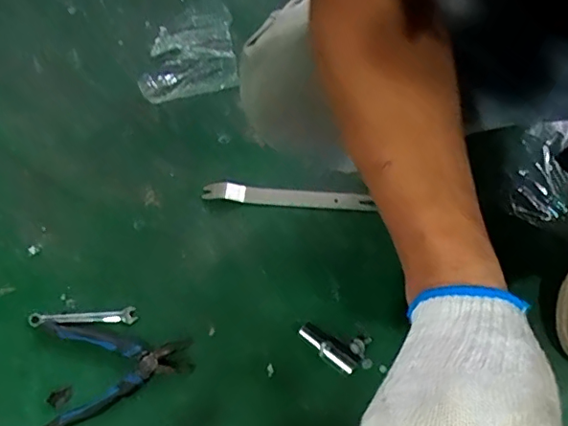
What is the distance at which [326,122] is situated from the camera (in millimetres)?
424

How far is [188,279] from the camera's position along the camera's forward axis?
2.313 feet

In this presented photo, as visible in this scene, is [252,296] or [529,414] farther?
[252,296]

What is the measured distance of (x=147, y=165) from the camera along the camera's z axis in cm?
79.0

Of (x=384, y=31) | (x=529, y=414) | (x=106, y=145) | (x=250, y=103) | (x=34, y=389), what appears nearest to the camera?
(x=529, y=414)

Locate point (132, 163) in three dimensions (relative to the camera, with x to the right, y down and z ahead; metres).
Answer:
(-0.216, -0.071, 0.774)

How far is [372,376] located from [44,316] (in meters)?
0.418

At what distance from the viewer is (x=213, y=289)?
0.703 m

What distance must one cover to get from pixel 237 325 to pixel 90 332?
0.184m

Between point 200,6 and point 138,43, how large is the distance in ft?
0.480

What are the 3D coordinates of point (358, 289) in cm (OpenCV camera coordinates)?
(9.6, 9.8, 69.9)

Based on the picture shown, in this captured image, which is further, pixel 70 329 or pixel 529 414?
pixel 70 329

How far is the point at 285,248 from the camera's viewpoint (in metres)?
0.715

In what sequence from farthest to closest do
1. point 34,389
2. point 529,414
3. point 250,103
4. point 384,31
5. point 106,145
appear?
1. point 106,145
2. point 34,389
3. point 250,103
4. point 384,31
5. point 529,414

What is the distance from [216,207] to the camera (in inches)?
28.85

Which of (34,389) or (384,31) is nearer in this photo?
(384,31)

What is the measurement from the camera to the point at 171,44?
2.570 ft

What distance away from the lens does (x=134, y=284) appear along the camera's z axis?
697mm

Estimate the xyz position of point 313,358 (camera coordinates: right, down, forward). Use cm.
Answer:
(3.7, 18.1, 67.5)

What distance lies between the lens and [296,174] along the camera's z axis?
74.1cm

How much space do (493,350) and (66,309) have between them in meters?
0.592

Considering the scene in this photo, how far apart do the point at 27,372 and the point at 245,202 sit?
33.9cm

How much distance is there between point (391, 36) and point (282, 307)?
0.460m
